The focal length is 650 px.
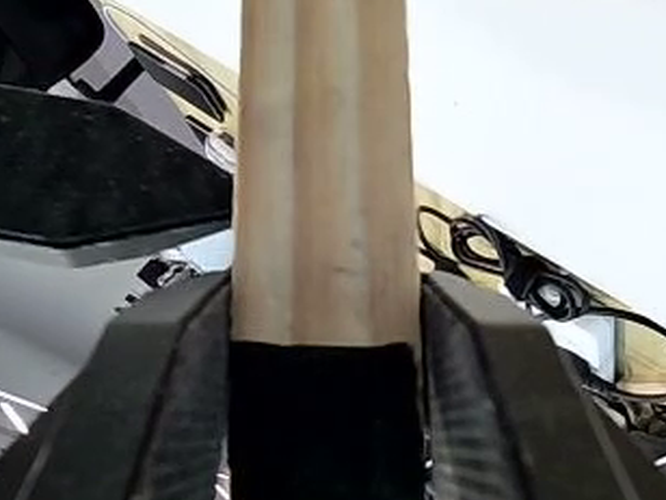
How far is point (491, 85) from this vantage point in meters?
0.36

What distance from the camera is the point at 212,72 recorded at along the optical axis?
69.3cm

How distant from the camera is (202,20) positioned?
590 mm

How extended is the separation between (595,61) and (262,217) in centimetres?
24.2

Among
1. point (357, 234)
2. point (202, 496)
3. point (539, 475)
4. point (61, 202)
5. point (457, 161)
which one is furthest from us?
point (457, 161)

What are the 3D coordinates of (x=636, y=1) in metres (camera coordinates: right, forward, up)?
(0.116, 0.254, 0.094)

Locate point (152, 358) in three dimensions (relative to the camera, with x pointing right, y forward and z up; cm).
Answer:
(-1.9, 7.0, -1.2)

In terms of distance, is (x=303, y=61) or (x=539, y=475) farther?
(x=303, y=61)

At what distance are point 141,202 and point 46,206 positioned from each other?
1.9cm

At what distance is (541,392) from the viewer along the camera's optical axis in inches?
2.64

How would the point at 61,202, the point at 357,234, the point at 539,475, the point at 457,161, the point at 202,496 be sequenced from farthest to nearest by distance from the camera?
1. the point at 457,161
2. the point at 61,202
3. the point at 357,234
4. the point at 202,496
5. the point at 539,475

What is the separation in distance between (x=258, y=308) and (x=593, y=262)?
38.4cm

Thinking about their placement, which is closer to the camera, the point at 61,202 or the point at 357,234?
the point at 357,234

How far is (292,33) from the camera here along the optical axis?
0.11 meters

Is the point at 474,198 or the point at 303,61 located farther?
the point at 474,198

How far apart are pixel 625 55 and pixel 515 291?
0.833 feet

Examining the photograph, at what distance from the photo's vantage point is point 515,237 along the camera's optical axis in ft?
1.60

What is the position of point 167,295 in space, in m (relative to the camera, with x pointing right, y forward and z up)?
(-0.023, 0.089, -0.006)

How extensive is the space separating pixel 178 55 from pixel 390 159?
2.237 ft

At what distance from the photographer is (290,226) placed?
101 millimetres

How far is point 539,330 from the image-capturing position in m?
0.08

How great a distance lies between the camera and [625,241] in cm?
38.8
